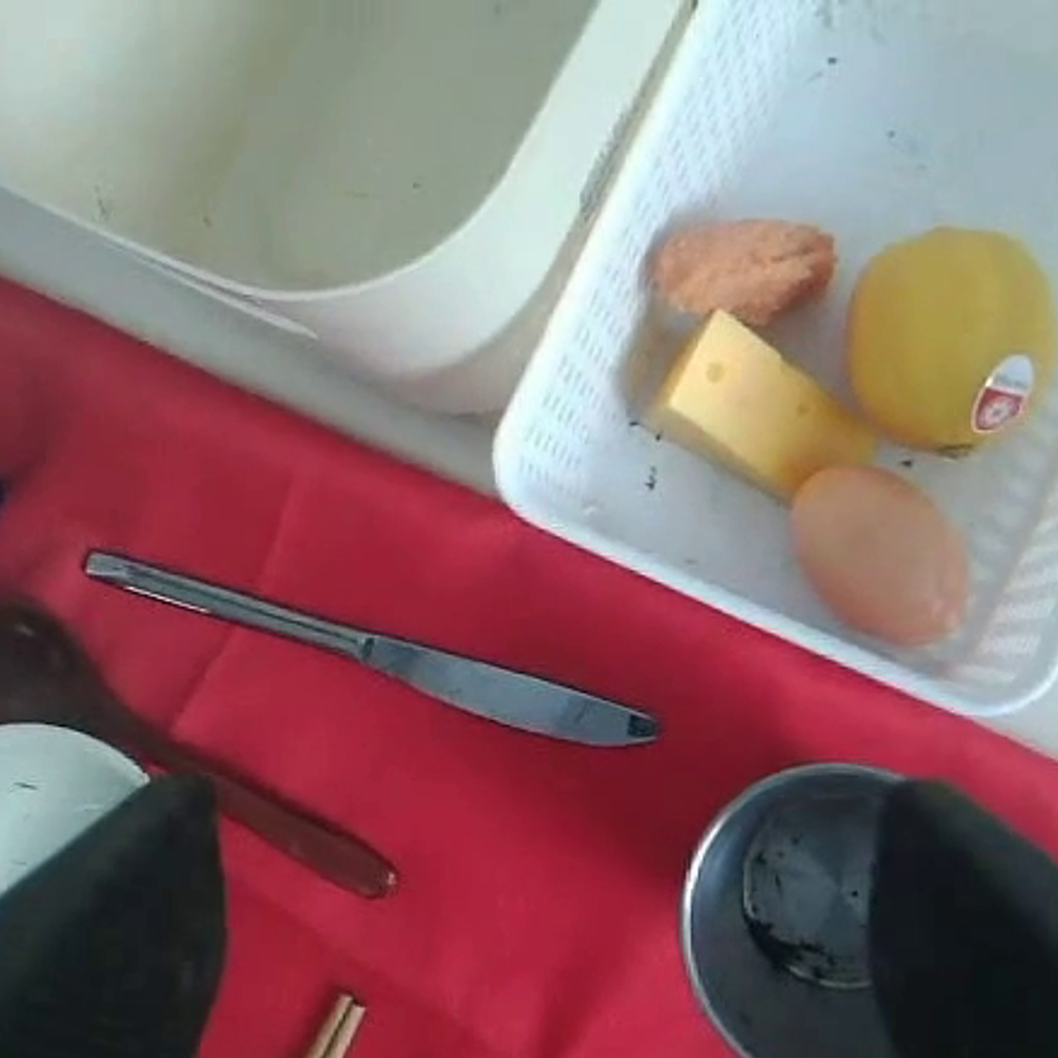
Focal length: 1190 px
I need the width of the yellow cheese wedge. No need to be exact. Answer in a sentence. From the image, the width of the yellow cheese wedge is estimated at 3 cm.
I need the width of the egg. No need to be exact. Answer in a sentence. The egg is roughly 6 cm across.
